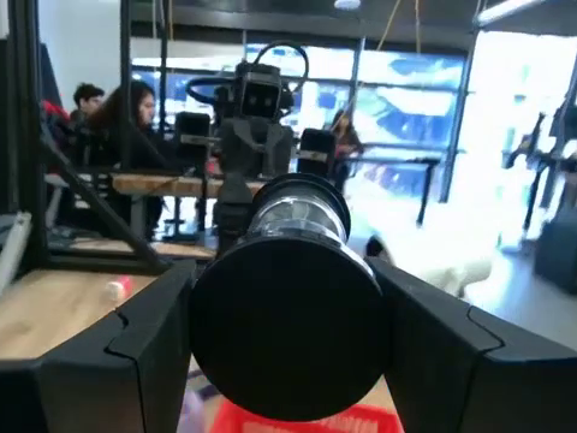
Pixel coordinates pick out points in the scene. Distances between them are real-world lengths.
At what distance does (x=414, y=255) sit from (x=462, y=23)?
4.243 metres

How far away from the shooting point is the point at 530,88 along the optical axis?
4.091m

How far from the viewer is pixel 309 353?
0.090 metres

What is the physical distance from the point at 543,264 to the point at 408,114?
186.4cm

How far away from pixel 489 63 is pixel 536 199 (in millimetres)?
1413

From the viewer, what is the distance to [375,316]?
0.290 feet

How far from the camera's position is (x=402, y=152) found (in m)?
4.246

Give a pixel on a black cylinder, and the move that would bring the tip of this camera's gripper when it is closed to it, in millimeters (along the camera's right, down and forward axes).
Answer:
[290, 315], offset (1, 5, -20)

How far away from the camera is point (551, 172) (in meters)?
3.614

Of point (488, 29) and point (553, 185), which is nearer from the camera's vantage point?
point (553, 185)

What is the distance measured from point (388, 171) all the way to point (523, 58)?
165.5 cm

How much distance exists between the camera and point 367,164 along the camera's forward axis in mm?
4245

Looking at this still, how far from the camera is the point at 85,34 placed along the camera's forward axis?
3224mm

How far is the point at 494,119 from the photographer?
415.3 centimetres

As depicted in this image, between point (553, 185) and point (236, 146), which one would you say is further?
point (553, 185)

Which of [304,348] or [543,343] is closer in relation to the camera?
[543,343]

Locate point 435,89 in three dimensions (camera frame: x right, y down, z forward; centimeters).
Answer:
(148.5, -129.2, 412.2)

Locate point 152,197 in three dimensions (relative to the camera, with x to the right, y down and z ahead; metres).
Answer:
(-0.612, -0.084, 1.706)
